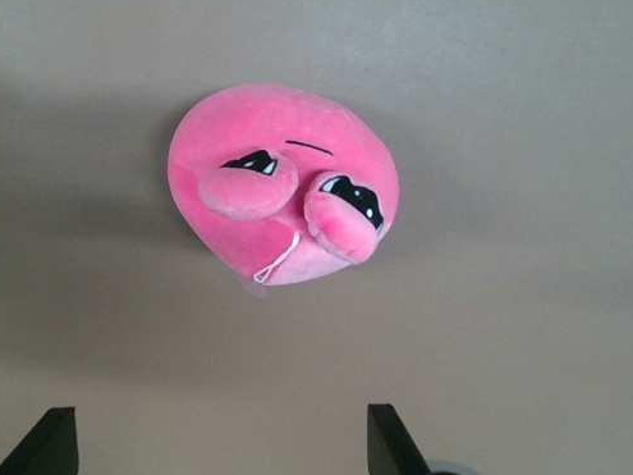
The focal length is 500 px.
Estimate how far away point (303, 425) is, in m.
0.560
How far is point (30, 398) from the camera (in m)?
0.573
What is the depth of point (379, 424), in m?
0.138
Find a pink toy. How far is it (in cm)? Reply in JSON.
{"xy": [284, 186], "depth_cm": 28.6}
